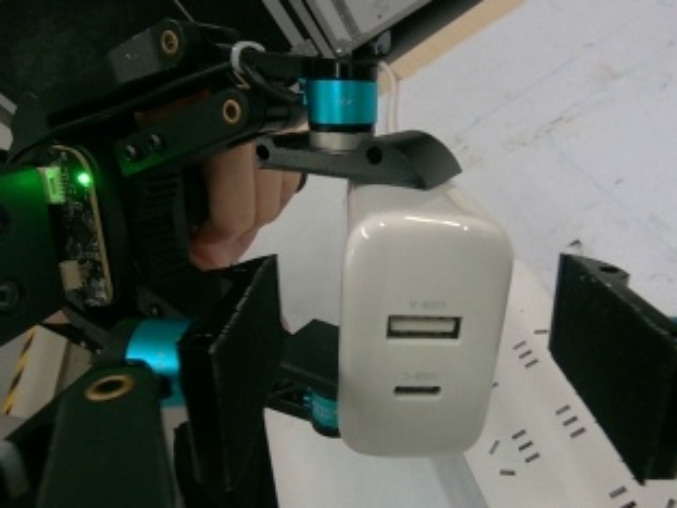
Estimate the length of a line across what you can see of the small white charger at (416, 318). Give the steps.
Physical span ≈ 3.0 cm
Endpoints: (341, 315), (501, 323)
Span in the image = √((501 - 341)² + (323 - 315)²) = 160 px
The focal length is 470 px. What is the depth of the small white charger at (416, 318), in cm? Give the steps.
Depth = focal length × physical span / span in the image = 470 × 3.0 / 160 = 8.8 cm
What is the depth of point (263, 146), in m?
0.109
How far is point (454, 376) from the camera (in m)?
0.092
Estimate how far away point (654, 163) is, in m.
0.323
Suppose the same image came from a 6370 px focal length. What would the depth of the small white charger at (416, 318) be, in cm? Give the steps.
Depth = focal length × physical span / span in the image = 6370 × 3.0 / 160 = 119.4 cm
